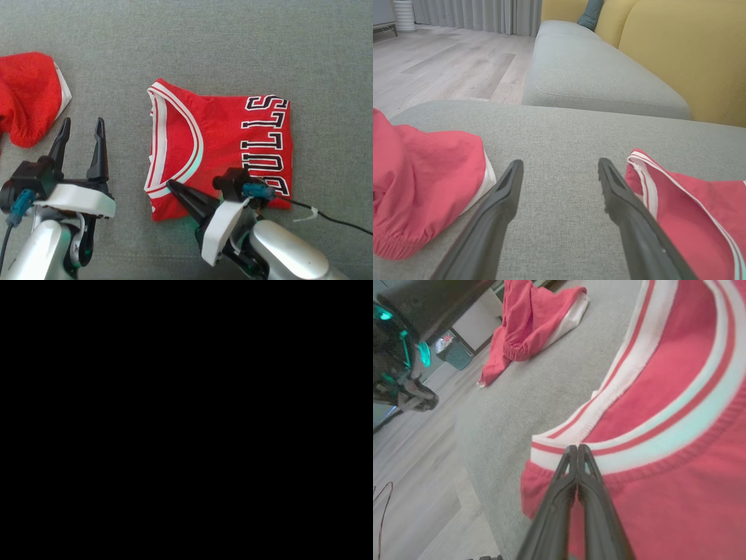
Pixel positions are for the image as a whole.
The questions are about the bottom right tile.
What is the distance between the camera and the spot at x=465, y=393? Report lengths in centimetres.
184.1 centimetres
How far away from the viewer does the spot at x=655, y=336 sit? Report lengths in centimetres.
12.1 centimetres
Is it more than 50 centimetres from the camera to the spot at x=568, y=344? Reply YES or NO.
NO
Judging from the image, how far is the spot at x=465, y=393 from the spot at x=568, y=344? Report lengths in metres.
1.821 metres
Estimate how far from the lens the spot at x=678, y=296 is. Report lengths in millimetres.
110 millimetres
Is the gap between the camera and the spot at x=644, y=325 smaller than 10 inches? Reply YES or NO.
YES
